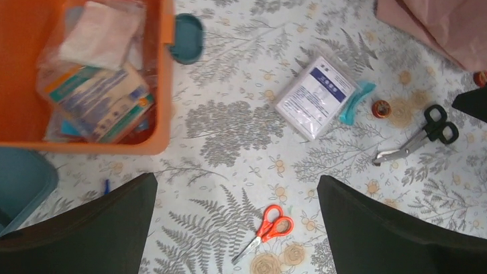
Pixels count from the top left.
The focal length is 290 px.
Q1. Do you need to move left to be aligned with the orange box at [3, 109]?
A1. Yep

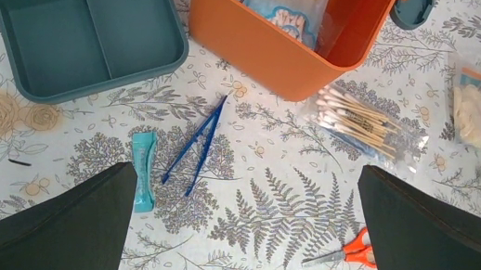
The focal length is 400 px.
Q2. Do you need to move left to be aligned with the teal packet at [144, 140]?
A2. Yep

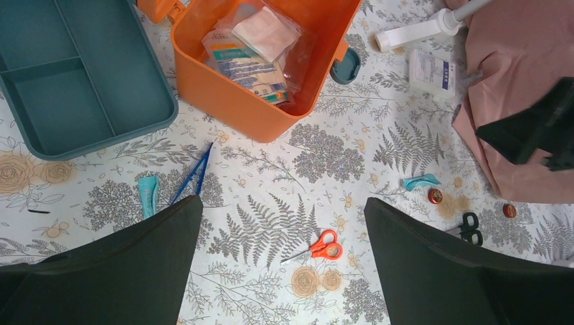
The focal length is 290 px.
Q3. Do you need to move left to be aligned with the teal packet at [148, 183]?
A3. Yep

